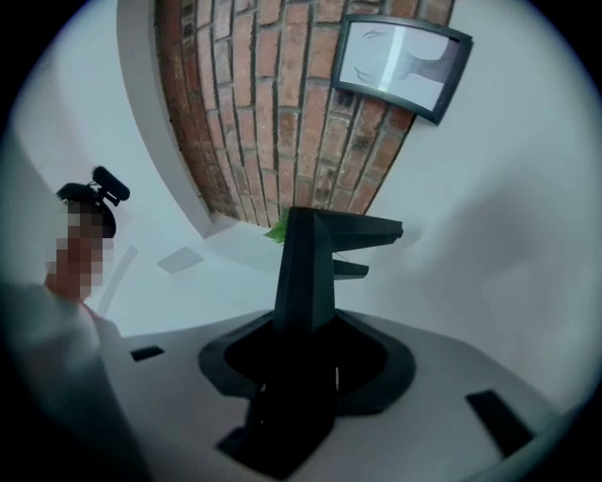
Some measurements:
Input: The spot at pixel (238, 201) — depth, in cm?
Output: 55.2
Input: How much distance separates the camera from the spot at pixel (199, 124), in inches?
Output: 11.8
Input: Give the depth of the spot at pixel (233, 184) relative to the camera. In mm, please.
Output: 480
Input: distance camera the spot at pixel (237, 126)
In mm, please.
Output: 301
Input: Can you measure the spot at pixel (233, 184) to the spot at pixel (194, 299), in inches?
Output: 23.6
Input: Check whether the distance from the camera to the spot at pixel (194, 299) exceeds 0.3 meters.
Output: yes
